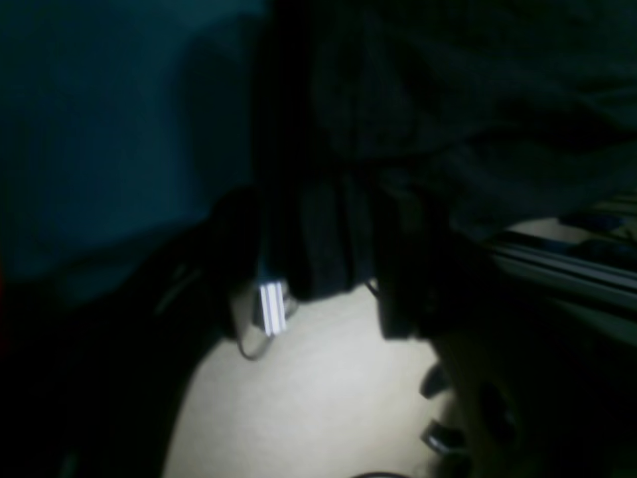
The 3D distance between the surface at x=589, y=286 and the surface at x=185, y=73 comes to 36 cm.
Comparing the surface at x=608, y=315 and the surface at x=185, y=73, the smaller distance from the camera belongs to the surface at x=185, y=73.
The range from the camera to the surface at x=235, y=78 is 12 cm.
